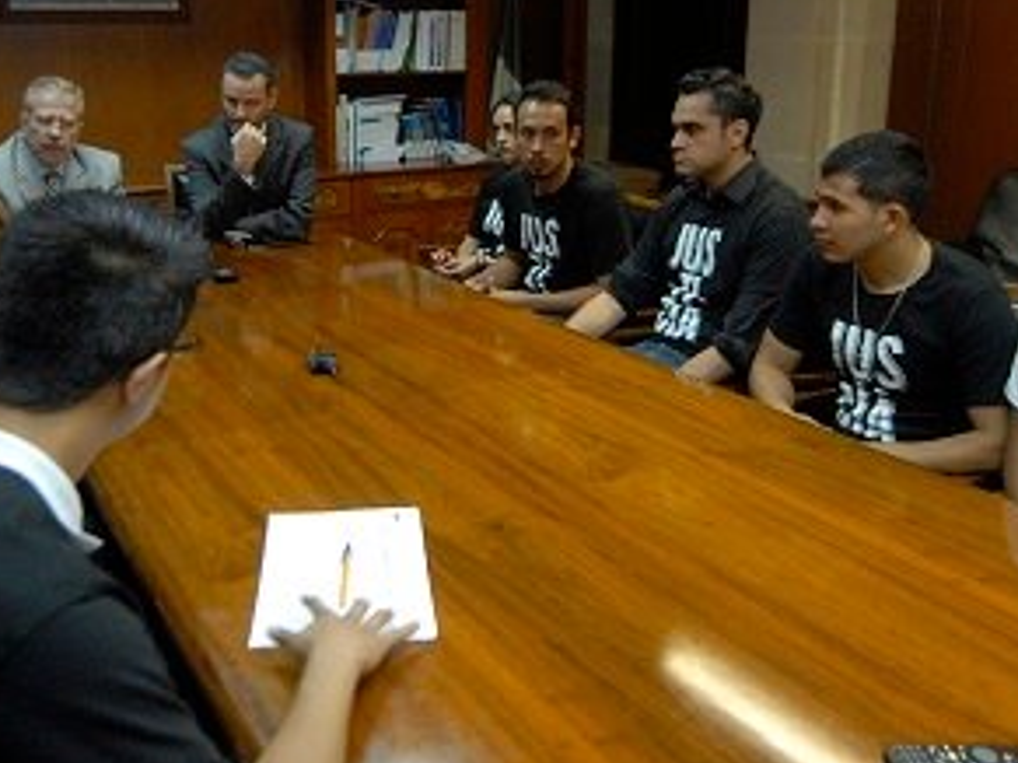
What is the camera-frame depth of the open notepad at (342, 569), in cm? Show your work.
Edge pixels: (252, 606), (435, 606)
True size parallel to the image plane ≈ 22.6 cm
Size in the image = 435 - 252 = 183 px
Focal length ≈ 1030 px
Depth = focal length * true size / size in the image = 1030 * 22.6 / 183 = 127.2 cm
